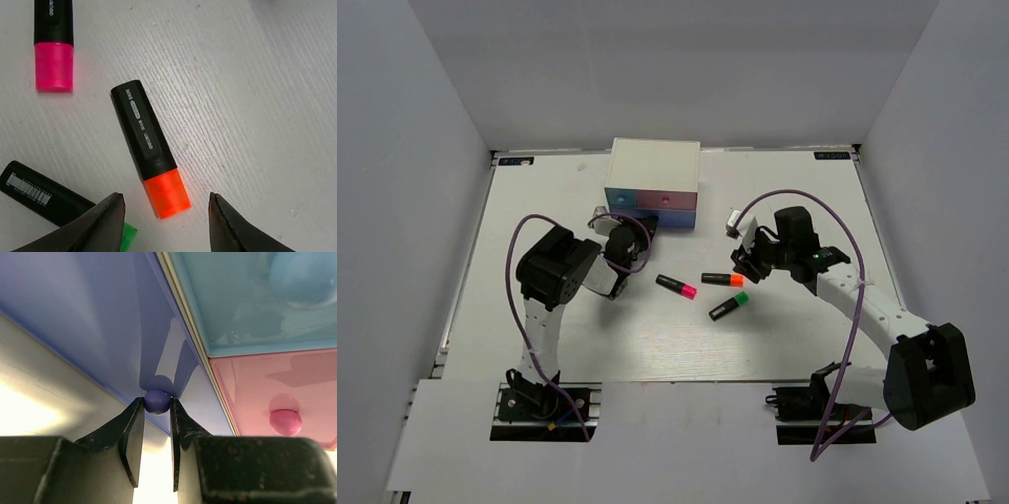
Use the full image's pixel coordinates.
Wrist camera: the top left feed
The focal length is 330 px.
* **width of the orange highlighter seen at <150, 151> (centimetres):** 2.8
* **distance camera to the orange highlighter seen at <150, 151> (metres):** 0.242
